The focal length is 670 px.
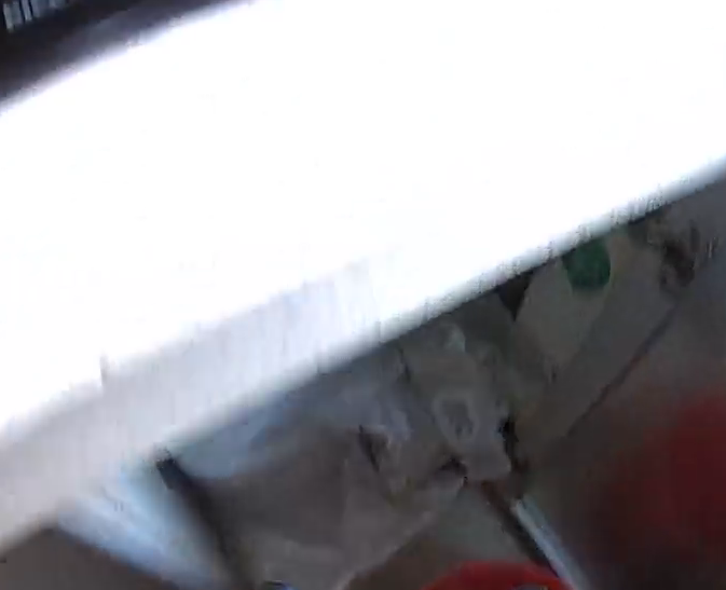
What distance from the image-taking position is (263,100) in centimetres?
16.1

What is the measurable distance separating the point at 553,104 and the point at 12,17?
168 mm

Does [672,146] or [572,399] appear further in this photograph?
[572,399]

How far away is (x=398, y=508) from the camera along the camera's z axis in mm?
729

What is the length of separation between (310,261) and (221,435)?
1.115 feet

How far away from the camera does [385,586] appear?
0.82 metres

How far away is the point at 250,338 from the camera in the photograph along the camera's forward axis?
0.472 ft

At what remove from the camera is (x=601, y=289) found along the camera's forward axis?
1.484ft

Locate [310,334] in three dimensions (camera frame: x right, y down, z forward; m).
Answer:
(-0.012, 0.009, 0.156)

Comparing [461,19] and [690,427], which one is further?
[690,427]

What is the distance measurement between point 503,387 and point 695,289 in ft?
1.01

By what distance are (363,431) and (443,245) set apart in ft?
1.25

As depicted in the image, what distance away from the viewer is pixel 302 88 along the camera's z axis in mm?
163

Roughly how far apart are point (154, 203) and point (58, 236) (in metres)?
0.02

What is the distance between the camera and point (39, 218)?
14.2cm

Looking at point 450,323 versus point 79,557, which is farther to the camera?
point 79,557

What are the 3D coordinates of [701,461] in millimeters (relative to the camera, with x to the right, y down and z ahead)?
(248, 113, 427)

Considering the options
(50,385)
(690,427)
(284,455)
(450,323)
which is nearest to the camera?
(50,385)

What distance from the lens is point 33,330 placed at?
12.7cm

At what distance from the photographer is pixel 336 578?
0.69 meters

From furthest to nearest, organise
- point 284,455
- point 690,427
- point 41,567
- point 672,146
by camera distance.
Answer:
point 41,567, point 284,455, point 690,427, point 672,146

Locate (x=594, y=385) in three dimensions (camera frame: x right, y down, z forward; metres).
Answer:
(0.189, 0.070, 0.514)

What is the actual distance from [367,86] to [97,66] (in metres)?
0.08
